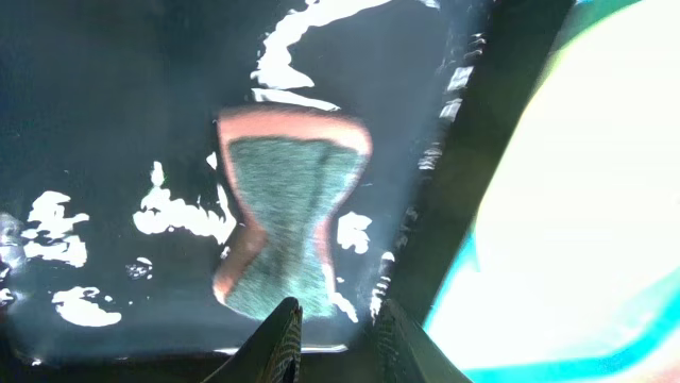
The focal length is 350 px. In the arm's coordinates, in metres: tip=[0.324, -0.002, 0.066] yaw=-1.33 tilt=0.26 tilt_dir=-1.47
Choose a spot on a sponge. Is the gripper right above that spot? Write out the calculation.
Sponge: pixel (287, 213)
Going straight down, the gripper lands at: (308, 220)
Gap right in the picture ≈ -0.008 m
Gap up in the picture ≈ 0.004 m
Picture right, in the arm's axes = (cos(yaw), sin(yaw)) = (cos(-1.33), sin(-1.33)) = (0.238, -0.971)
Picture up, in the arm's axes = (-sin(yaw), cos(yaw)) = (0.971, 0.238)
Move = gap right · picture right + gap up · picture up = -0.008 · (0.238, -0.971) + 0.004 · (0.971, 0.238) = (0.002, 0.009) m
Target = tip + move = (0.324, -0.002) + (0.002, 0.009) = (0.326, 0.007) m
Length of the move = √(0.002² + 0.009²) = 0.009 m
Lined up (within 0.02 m)? 0.009 < 0.02, so yes
